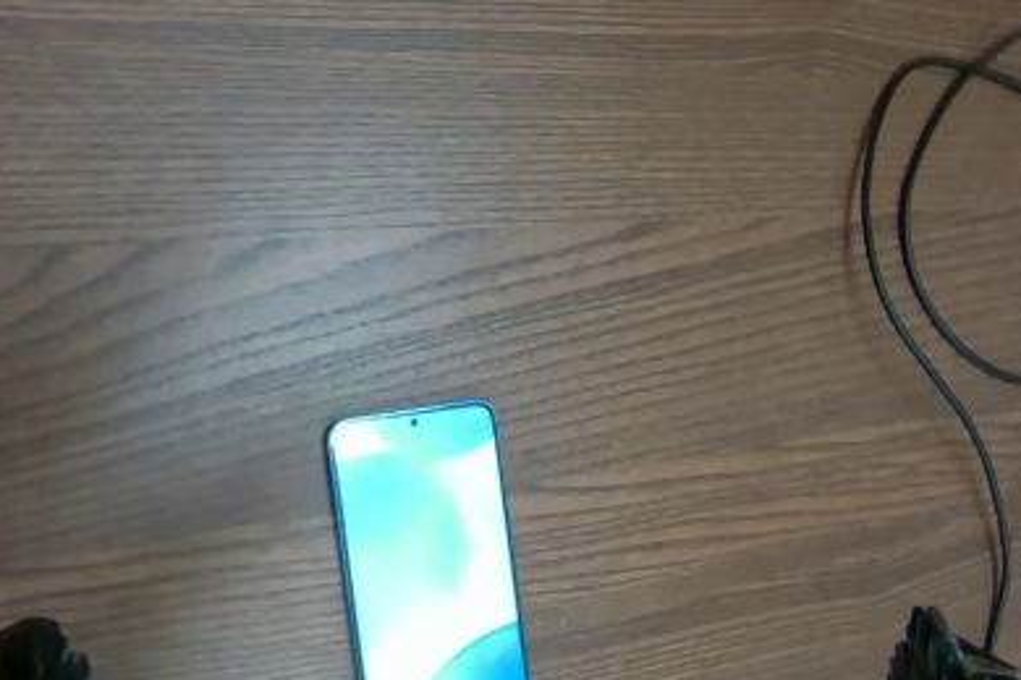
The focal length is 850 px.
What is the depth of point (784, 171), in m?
0.455
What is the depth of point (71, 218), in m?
0.332
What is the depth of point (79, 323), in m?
0.331
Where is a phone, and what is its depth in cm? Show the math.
Location: (417, 459)
Edges: (348, 604), (514, 582)
Size in pixels = sqrt((514 - 348)^2 + (604 - 582)^2) = 167 px
Real size: about 7.4 cm
Depth = focal length * real size / size in pixels = 850 * 7.4 / 167 = 37.7 cm
